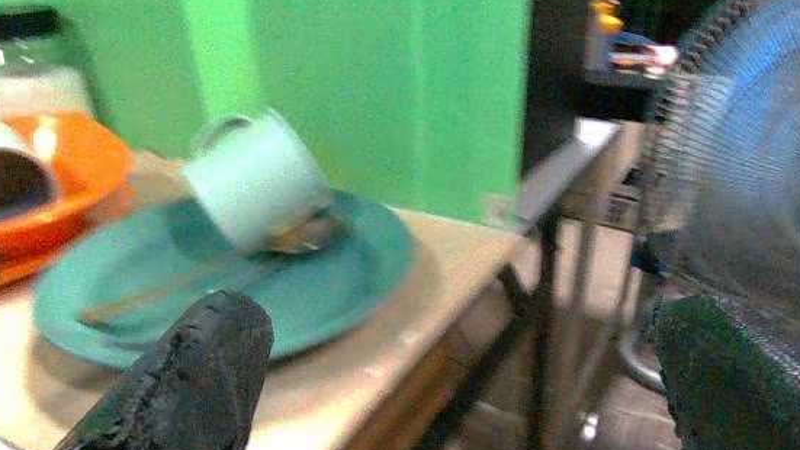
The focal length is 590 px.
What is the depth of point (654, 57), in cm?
88.7
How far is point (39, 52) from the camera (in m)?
0.586
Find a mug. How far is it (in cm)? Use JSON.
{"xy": [253, 174], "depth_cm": 37.5}
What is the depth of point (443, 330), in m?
0.356
